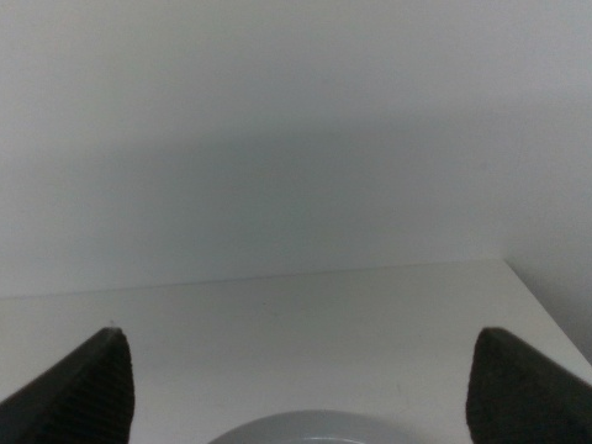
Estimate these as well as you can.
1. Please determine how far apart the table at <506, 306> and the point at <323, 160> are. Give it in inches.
About 9.3 in.
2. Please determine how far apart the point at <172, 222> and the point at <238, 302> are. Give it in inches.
About 4.9 in.
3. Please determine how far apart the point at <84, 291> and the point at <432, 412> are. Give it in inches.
About 17.6 in.
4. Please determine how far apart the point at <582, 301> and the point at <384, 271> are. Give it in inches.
About 9.2 in.
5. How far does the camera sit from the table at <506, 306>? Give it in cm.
About 55.6 cm.
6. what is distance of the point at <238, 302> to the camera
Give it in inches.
Its depth is about 24.1 in.
